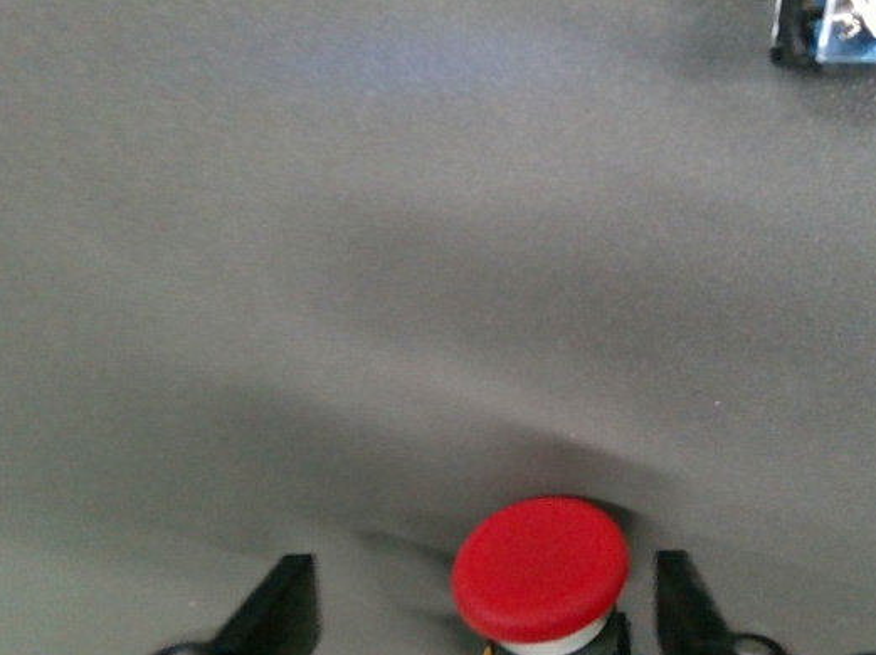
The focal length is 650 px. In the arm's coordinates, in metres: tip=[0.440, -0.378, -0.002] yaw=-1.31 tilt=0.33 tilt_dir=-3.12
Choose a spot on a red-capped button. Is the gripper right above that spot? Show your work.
Red-capped button: at (542, 568)
Where the gripper would land: (488, 600)
Error right in the image ≈ 0.015 m
Error up in the image ≈ 0.027 m
Image right, in the arm's axes = (cos(yaw), sin(yaw)) = (cos(-1.31), sin(-1.31)) = (0.258, -0.966)
Image up, in the arm's axes = (-sin(yaw), cos(yaw)) = (0.966, 0.258)
Move = error right × image right + error up × image up = 0.015 × (0.258, -0.966) + 0.027 × (0.966, 0.258) = (0.030, -0.008) m
Target = tip + move = (0.440, -0.378) + (0.030, -0.008) = (0.470, -0.386) m
Distance to move = √(0.030² + (-0.008)²) = 0.031 m
Lined up (within 0.02 m)? 0.031 ≥ 0.02, so no
